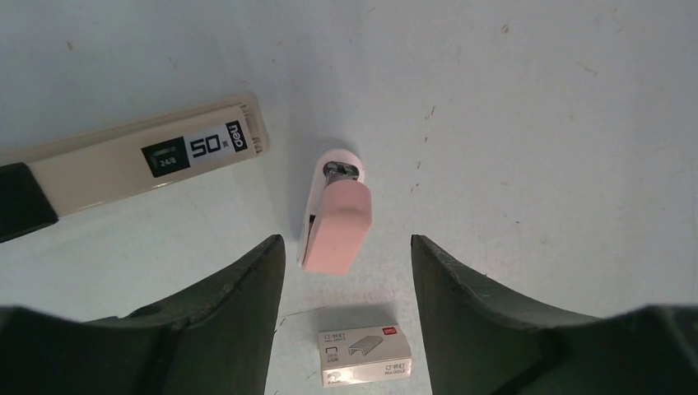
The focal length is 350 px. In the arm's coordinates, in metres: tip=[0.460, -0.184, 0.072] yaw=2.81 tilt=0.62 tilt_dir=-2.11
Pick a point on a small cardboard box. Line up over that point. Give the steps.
Small cardboard box: at (365, 354)
Spot straight below the gripper: (345, 236)
Offset right in the image ≈ 0.015 m
Offset up in the image ≈ -0.089 m
Image right, in the arm's axes = (cos(yaw), sin(yaw)) = (cos(2.81), sin(2.81)) = (-0.946, 0.326)
Image up, in the arm's axes = (-sin(yaw), cos(yaw)) = (-0.326, -0.946)
Move = offset right * image right + offset up * image up = 0.015 * (-0.946, 0.326) + (-0.089) * (-0.326, -0.946) = (0.015, 0.089) m
New position = tip + move = (0.460, -0.184) + (0.015, 0.089) = (0.475, -0.095) m
Distance to move = sqrt(0.015^2 + 0.089^2) = 0.090 m
Lined up already (within 0.02 m)? 0.090 >= 0.02, so no
